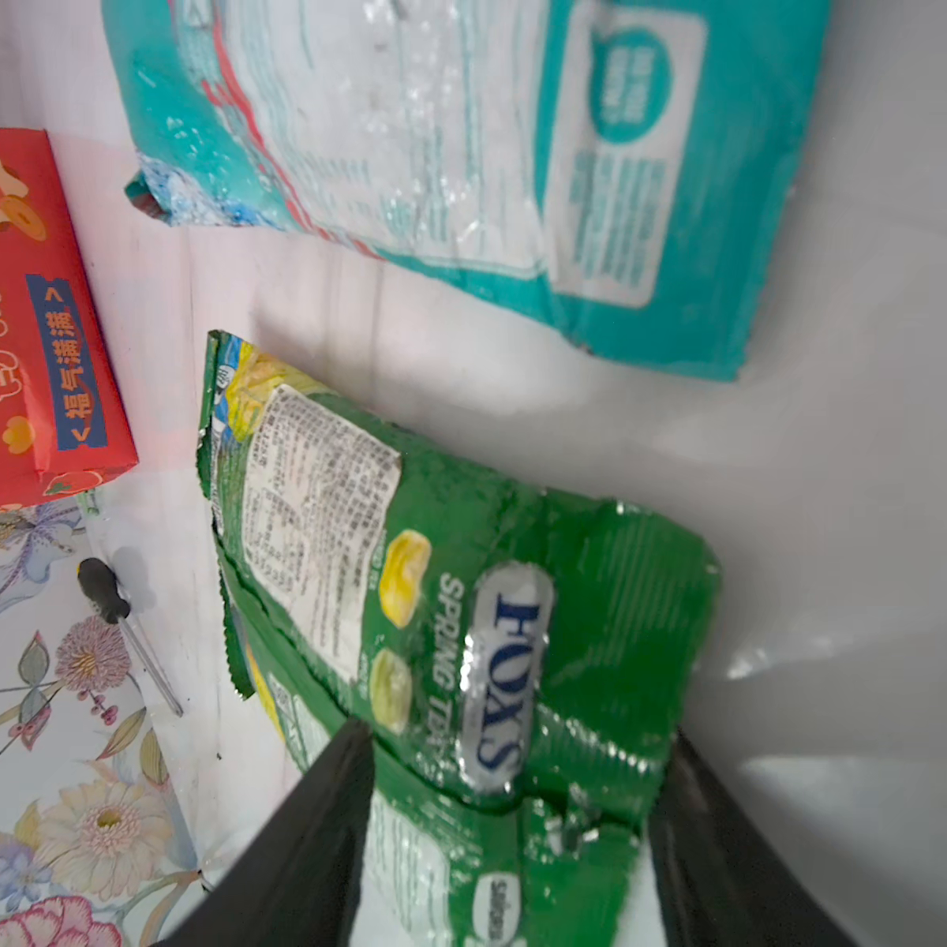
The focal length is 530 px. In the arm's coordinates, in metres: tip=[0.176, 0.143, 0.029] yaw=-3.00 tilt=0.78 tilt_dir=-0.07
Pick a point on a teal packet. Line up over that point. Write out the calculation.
Teal packet: pixel (553, 152)
Where the gripper would land: (499, 751)
Error right in the picture ~ 0.007 m
Error up in the picture ~ 0.090 m
Picture right, in the arm's axes = (cos(yaw), sin(yaw)) = (cos(-3.00), sin(-3.00)) = (-0.990, -0.141)
Picture up, in the arm's axes = (-sin(yaw), cos(yaw)) = (0.141, -0.990)
Move = error right * picture right + error up * picture up = 0.007 * (-0.990, -0.141) + 0.090 * (0.141, -0.990) = (0.006, -0.090) m
Target = tip + move = (0.176, 0.143) + (0.006, -0.090) = (0.182, 0.053) m
Length of the move = sqrt(0.006**2 + (-0.090)**2) = 0.090 m
Lined up already (within 0.02 m)? 0.090 >= 0.02, so no
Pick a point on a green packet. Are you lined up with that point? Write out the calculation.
Green packet: pixel (495, 613)
Where the gripper would land: (499, 751)
Error right in the picture ~ 0.006 m
Error up in the picture ~ 0.033 m
Picture right, in the arm's axes = (cos(yaw), sin(yaw)) = (cos(-3.00), sin(-3.00)) = (-0.990, -0.141)
Picture up, in the arm's axes = (-sin(yaw), cos(yaw)) = (0.141, -0.990)
Move = error right * picture right + error up * picture up = 0.006 * (-0.990, -0.141) + 0.033 * (0.141, -0.990) = (-0.001, -0.034) m
Target = tip + move = (0.176, 0.143) + (-0.001, -0.034) = (0.175, 0.109) m
Length of the move = sqrt((-0.001)**2 + (-0.034)**2) = 0.034 m
Lined up (within 0.02 m)? 0.034 >= 0.02, so no
